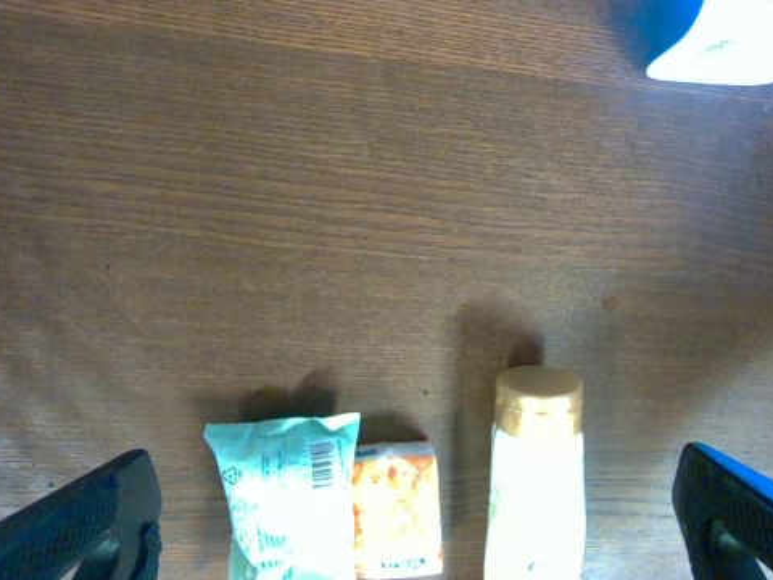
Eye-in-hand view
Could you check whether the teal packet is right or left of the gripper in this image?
left
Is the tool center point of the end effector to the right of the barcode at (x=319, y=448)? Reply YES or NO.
YES
